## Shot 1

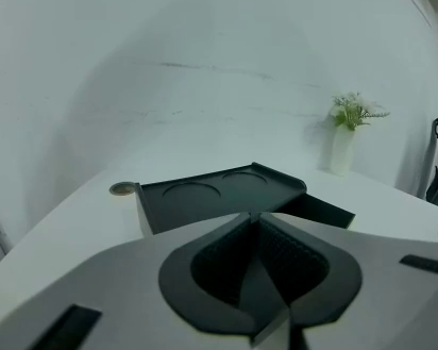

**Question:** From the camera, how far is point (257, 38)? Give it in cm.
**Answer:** ~34.5 cm

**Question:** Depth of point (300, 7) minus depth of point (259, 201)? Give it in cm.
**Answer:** ~8.0 cm

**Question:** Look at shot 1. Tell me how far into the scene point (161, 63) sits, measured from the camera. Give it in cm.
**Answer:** ~35.2 cm

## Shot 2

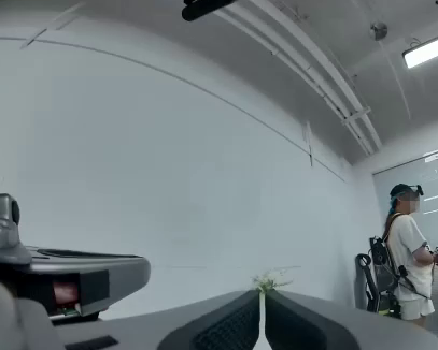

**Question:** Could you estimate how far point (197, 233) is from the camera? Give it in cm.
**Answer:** ~69.8 cm

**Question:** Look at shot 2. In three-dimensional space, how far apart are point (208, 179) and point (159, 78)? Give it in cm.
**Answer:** ~70.9 cm

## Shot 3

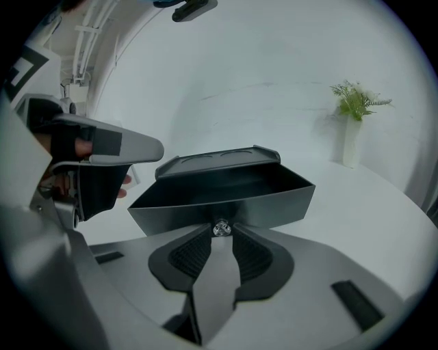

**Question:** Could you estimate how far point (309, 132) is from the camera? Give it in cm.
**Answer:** ~29.8 cm

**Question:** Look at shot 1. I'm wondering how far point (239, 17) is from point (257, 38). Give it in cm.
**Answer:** ~8.4 cm

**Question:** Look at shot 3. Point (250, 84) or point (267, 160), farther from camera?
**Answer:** Point (250, 84)

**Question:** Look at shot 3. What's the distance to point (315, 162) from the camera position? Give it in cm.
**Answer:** ~32.2 cm

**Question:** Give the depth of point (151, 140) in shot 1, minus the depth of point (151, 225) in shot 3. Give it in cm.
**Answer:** 31.0 cm

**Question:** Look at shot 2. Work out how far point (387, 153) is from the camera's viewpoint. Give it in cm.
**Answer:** ~168.6 cm

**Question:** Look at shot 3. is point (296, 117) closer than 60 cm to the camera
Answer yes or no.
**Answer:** Yes

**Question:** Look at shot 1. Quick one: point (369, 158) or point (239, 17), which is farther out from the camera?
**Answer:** Point (369, 158)

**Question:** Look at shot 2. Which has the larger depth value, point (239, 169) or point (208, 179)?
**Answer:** Point (239, 169)

